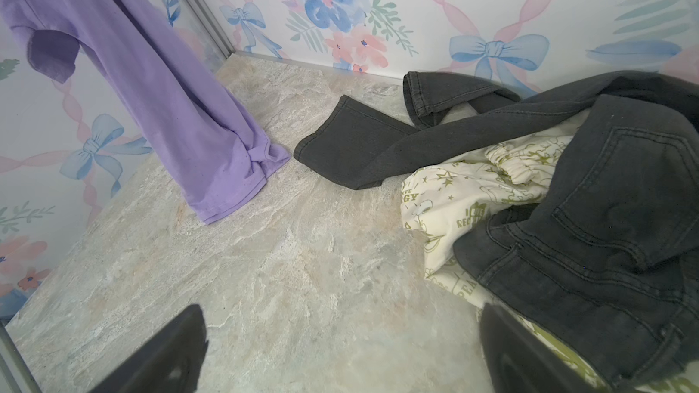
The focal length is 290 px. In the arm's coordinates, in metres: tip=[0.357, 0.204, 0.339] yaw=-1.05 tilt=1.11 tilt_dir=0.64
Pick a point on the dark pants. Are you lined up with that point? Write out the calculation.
Dark pants: at (623, 210)
Where the gripper would land, going straight down: (406, 361)
Offset right in the picture ≈ 0.237 m
Offset up in the picture ≈ 0.110 m
Picture right, in the arm's axes = (cos(yaw), sin(yaw)) = (cos(-1.05), sin(-1.05)) = (0.498, -0.867)
Picture up, in the arm's axes = (-sin(yaw), cos(yaw)) = (0.867, 0.498)
Move = offset right × picture right + offset up × picture up = 0.237 × (0.498, -0.867) + 0.110 × (0.867, 0.498) = (0.213, -0.151) m
Goal = tip + move = (0.357, 0.204) + (0.213, -0.151) = (0.570, 0.053) m
Length of the move = √(0.213² + (-0.151)²) = 0.261 m
Lined up (within 0.02 m)? 0.261 ≥ 0.02, so no
